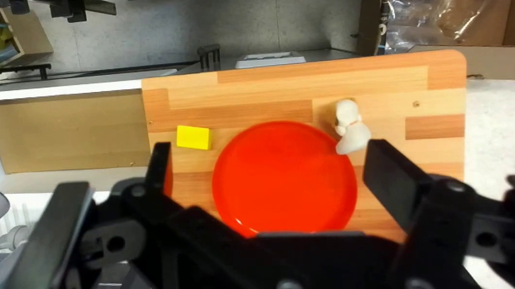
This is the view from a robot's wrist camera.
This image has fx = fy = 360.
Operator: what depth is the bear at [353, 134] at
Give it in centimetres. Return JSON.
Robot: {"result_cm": 42.5}
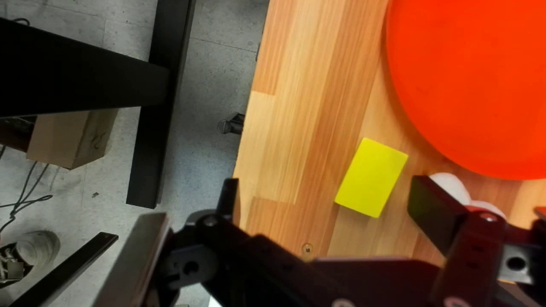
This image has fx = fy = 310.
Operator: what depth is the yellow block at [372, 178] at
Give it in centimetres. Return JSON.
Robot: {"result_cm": 17.5}
